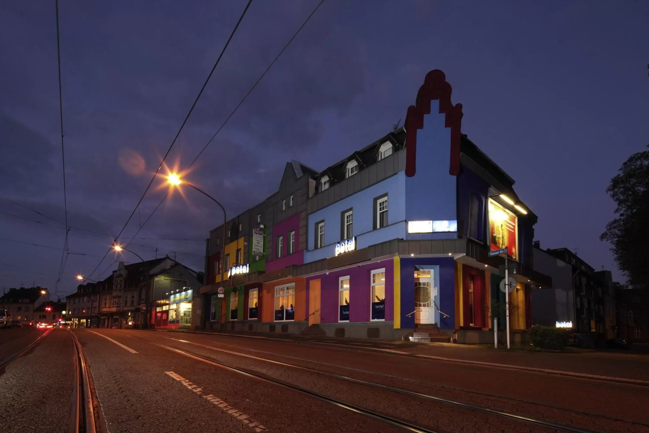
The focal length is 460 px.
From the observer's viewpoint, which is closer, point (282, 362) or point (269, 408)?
point (269, 408)

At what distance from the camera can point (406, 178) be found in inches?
926

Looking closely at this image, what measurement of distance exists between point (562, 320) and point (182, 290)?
4304 cm

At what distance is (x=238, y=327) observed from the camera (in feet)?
133

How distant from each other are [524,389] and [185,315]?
5261 cm

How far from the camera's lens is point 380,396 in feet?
23.6

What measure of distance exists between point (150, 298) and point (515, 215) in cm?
5847

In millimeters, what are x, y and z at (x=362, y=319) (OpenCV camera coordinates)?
(2091, 5746, 25431)

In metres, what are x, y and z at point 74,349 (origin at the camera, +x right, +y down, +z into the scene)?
(-9.13, 4.85, 16.67)

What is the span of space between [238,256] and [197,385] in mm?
35444

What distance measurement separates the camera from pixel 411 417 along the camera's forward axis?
19.3ft

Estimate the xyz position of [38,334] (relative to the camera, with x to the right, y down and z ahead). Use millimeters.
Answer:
(-20449, 8449, 32623)

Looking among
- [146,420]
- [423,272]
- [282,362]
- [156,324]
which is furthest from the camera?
[156,324]

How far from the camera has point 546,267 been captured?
4695 cm

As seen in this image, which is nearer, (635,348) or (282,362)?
(282,362)

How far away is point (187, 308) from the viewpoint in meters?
56.2

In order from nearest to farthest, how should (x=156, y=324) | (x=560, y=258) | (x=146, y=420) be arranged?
1. (x=146, y=420)
2. (x=560, y=258)
3. (x=156, y=324)

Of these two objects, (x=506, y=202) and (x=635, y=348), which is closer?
(x=506, y=202)

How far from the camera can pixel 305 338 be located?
25359 millimetres

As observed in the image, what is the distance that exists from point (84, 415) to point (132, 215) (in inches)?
942

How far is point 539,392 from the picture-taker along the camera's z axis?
26.4 feet

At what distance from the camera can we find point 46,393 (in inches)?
295

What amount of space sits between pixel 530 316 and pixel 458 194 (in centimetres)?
1504
